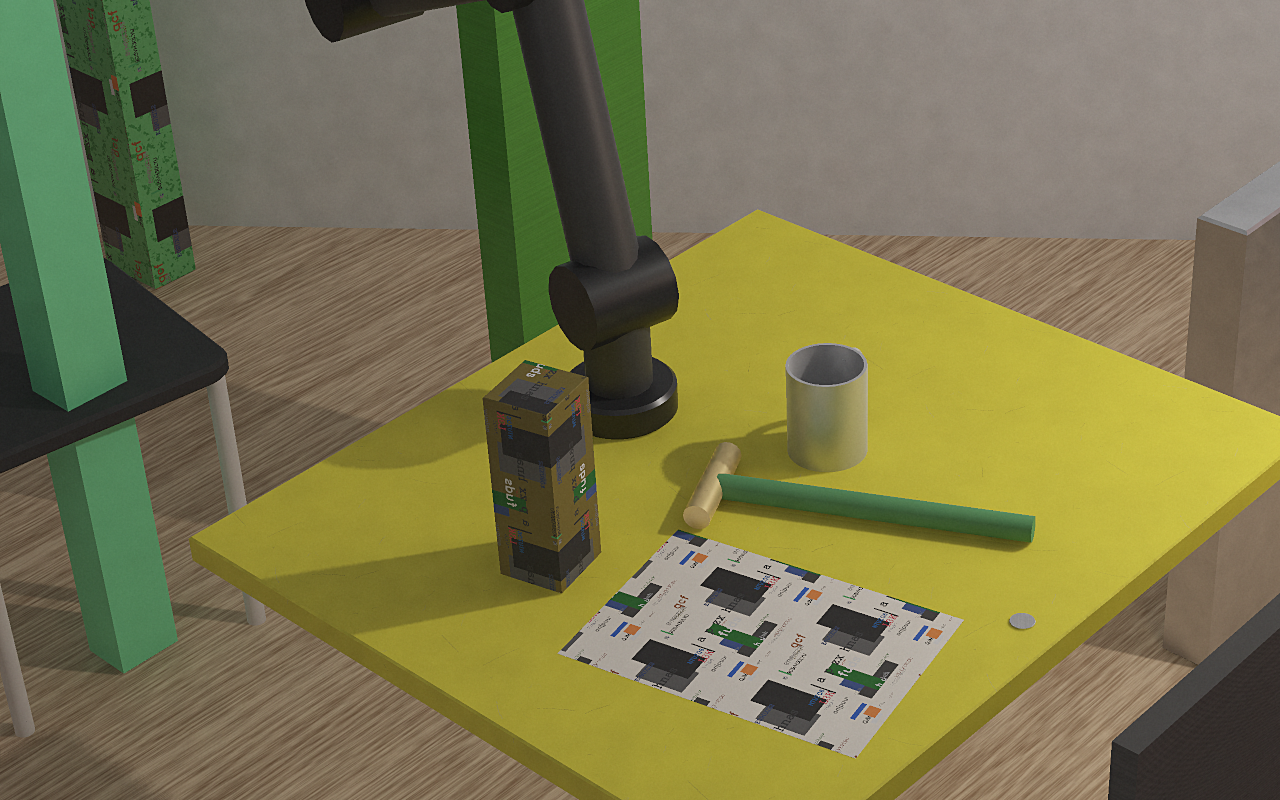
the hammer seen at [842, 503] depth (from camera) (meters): 2.34
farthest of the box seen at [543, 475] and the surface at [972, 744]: surface at [972, 744]
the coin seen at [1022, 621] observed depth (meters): 2.21
